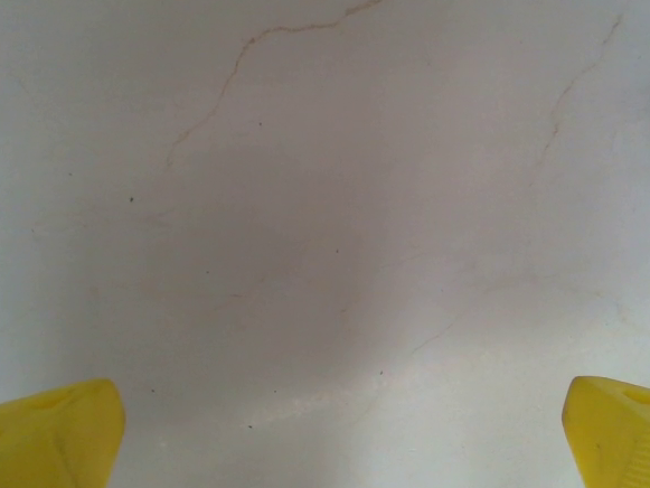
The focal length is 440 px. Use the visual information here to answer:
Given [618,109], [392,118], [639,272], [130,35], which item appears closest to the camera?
[130,35]

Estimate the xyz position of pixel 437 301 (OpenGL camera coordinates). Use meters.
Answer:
(0.058, -0.029, -0.223)

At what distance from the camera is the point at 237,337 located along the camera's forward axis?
0.669 feet

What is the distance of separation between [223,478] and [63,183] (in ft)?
0.503

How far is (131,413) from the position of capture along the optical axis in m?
0.200

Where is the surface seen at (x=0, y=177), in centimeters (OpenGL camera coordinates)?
(-12.7, 2.6, -17.4)

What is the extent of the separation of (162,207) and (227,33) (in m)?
0.078

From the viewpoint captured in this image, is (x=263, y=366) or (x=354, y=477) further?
(x=354, y=477)

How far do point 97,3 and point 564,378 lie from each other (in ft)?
0.964

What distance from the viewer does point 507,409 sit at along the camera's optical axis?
24.3 centimetres

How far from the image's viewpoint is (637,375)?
0.260 metres

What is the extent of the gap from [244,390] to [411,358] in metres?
0.084

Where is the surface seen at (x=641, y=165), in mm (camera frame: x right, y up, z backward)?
(175, 44, -236)

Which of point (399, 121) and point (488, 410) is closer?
point (399, 121)

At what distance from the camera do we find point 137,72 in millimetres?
177

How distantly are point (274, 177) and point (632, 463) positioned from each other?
158mm

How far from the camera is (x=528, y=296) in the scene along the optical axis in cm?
23.4

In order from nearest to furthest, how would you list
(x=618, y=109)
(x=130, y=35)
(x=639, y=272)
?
(x=130, y=35) < (x=618, y=109) < (x=639, y=272)

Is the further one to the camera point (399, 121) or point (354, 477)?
point (354, 477)

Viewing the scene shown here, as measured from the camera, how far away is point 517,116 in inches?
8.48

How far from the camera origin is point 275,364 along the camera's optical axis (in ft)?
0.689

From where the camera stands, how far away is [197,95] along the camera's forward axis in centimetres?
18.3

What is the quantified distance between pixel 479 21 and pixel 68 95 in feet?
0.600
